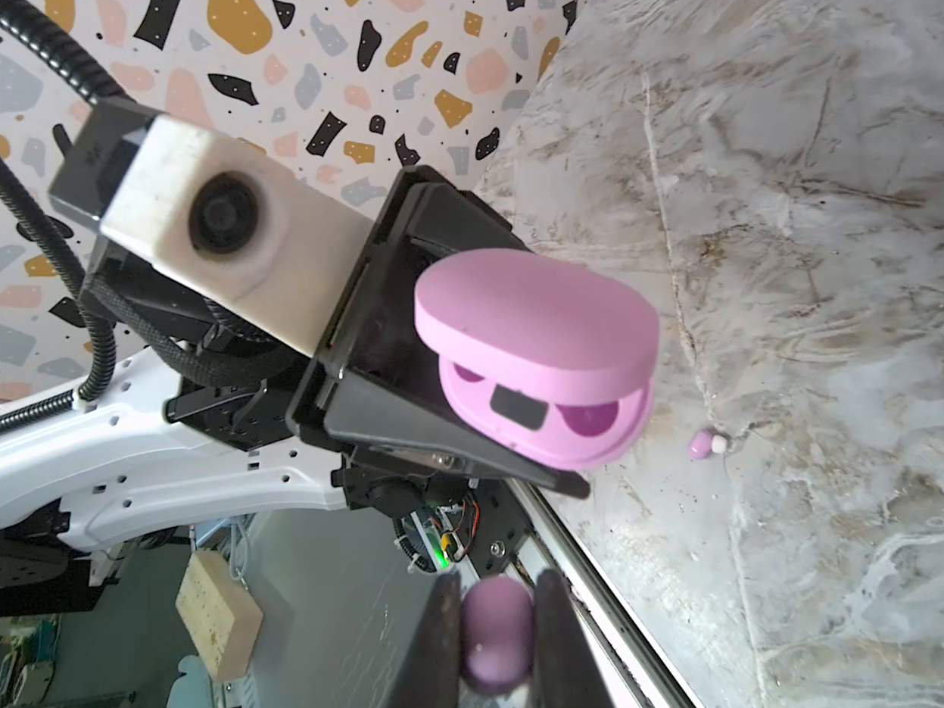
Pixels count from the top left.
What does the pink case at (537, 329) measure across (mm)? Probably around 55 mm.
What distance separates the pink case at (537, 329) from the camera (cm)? Estimated at 11.1 cm.
